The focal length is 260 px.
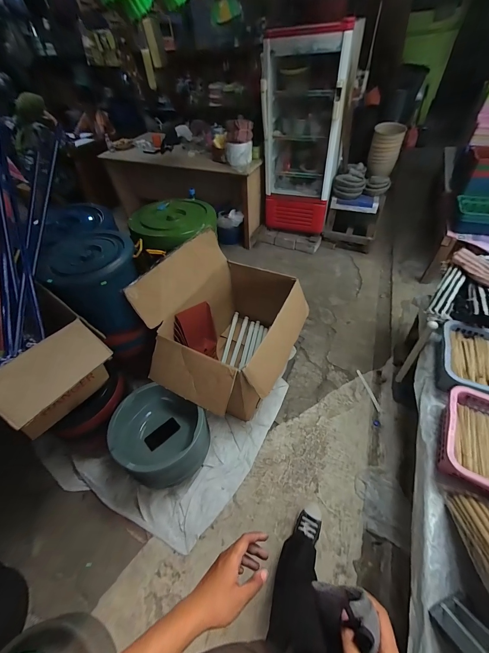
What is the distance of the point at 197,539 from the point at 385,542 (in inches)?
30.65

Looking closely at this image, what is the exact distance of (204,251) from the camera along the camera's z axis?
139.7cm

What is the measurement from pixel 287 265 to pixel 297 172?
72.4 centimetres

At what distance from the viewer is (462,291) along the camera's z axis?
1175 millimetres

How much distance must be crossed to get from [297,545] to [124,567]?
689 mm

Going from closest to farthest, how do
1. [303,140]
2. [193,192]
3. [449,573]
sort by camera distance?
[449,573] → [303,140] → [193,192]

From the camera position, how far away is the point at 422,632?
0.679 m

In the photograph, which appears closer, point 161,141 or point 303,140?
point 303,140

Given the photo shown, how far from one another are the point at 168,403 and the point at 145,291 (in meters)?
0.519

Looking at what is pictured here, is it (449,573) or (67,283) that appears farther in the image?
(67,283)

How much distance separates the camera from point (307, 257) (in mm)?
2306

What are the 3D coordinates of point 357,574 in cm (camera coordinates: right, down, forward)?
(44.2, 96.9, 102.8)

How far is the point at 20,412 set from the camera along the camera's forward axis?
724mm

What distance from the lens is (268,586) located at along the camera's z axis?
1.026 m

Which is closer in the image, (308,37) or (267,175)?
(308,37)

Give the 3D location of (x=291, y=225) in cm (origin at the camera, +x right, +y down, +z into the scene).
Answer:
(41.8, -89.6, 234.3)

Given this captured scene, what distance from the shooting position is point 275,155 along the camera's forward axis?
2.071 meters

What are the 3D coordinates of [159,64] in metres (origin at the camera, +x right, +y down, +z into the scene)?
(-0.595, -1.834, 1.842)

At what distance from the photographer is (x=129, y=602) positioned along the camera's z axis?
96.4cm

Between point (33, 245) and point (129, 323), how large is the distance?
496 millimetres

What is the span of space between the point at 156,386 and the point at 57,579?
33.14 inches

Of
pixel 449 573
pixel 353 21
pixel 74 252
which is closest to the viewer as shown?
pixel 449 573

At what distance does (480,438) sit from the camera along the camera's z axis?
2.828 ft
